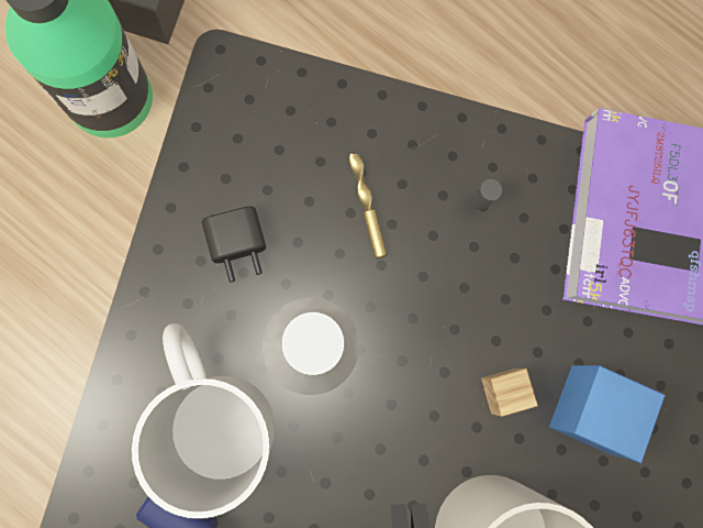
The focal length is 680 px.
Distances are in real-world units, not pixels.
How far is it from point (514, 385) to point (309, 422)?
0.141 metres

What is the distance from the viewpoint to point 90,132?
0.480m

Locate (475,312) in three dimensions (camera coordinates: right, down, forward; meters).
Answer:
(0.088, 0.035, 0.490)

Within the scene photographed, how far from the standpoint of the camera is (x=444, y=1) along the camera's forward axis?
0.523 meters

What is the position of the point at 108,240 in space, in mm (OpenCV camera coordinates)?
(-170, -16, 476)

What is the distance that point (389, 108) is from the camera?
1.663 feet

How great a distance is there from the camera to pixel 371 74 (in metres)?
0.510

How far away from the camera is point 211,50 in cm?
50.2

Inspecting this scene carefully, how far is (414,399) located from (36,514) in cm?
26.2

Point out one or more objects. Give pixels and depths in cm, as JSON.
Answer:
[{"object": "bottle", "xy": [81, 62], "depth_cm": 38.2}, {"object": "cap", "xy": [486, 194], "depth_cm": 47.2}, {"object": "charger", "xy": [168, 519], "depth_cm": 41.9}, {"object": "block", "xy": [509, 392], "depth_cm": 45.8}, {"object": "mug", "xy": [201, 437], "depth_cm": 45.8}]

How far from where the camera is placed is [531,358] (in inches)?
19.23

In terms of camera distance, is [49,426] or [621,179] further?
[621,179]

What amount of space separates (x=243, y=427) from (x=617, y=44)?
0.401 m

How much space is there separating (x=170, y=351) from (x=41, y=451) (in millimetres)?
150

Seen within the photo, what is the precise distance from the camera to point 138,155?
487mm

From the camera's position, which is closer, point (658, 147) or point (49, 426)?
point (49, 426)

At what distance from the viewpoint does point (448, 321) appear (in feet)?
1.599
